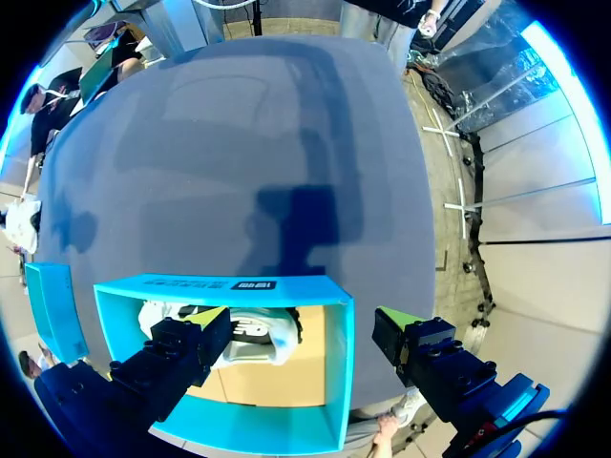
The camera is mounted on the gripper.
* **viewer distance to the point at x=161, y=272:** 31.4 cm
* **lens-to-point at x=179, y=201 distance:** 32.4 cm
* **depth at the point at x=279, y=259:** 33.1 cm
